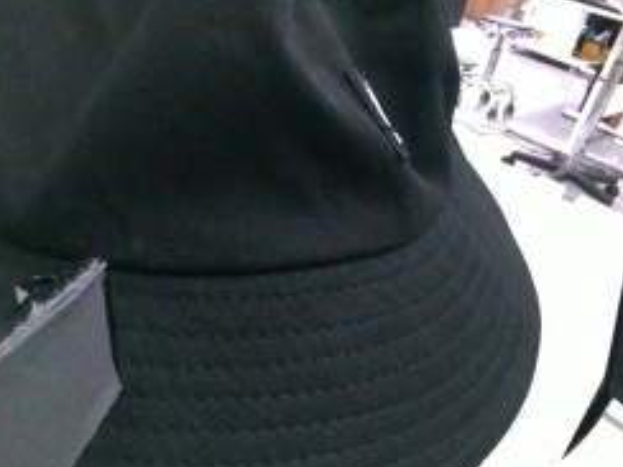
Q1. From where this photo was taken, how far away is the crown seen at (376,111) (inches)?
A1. Roughly 6.4 in

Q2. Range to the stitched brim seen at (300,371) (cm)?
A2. Roughly 14.7 cm

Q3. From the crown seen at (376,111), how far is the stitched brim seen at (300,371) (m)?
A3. Roughly 0.077 m

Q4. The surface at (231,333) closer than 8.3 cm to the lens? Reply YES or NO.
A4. NO

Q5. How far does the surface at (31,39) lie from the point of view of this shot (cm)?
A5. Roughly 14.6 cm

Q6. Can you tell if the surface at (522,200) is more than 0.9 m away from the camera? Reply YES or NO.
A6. NO

